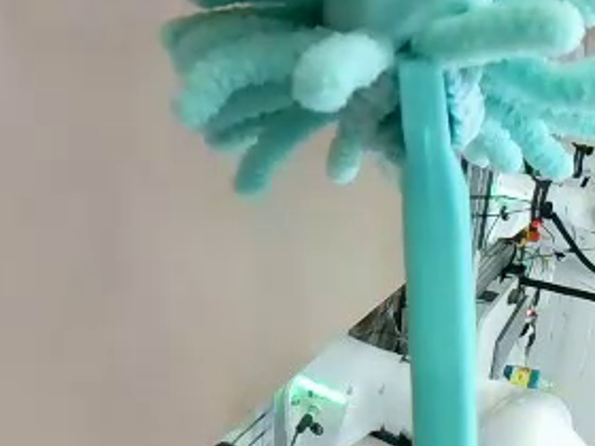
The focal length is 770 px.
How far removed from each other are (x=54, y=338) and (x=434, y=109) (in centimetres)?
35.2

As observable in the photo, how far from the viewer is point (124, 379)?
1.602 feet

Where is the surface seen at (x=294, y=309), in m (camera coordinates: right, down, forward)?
(-0.003, 0.079, 0.707)

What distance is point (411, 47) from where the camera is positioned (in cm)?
11.7

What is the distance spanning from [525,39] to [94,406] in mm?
412

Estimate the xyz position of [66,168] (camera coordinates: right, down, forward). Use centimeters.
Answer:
(-12.4, -3.1, 40.4)

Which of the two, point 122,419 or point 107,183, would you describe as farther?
point 122,419

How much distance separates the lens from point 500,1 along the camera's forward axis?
0.12m

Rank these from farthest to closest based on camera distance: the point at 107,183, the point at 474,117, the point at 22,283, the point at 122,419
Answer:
the point at 122,419
the point at 107,183
the point at 22,283
the point at 474,117

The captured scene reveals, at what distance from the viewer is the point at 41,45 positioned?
36.7cm

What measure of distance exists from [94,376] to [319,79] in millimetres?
390

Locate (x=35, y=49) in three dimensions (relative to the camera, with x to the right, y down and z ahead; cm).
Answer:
(-13.0, -8.8, 36.4)

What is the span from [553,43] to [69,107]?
33.1cm

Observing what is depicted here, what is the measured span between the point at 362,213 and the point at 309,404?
35.4 centimetres

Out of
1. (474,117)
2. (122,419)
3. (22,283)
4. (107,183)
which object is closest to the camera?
(474,117)

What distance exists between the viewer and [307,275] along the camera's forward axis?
71.9 centimetres

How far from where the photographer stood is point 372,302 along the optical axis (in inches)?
36.00

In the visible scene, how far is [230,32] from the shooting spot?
5.04 inches

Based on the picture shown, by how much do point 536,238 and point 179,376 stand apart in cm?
211.8

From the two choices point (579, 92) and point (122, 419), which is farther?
point (122, 419)

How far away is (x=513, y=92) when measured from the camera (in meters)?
0.13

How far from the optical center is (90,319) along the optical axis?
44.5 cm
